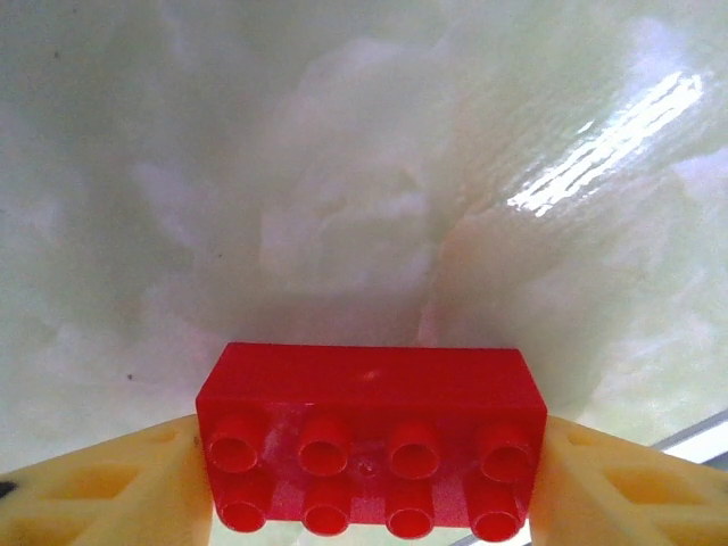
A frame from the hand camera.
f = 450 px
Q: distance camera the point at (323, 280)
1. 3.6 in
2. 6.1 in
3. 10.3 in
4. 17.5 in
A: 1
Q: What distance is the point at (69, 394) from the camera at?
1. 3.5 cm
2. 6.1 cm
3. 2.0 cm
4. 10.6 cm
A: 4
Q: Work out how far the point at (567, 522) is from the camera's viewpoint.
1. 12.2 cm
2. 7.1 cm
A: 2
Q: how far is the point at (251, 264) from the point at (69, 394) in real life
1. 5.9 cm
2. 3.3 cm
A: 1
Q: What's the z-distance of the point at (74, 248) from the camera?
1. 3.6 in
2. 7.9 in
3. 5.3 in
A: 1
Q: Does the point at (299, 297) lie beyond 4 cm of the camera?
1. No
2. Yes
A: 2
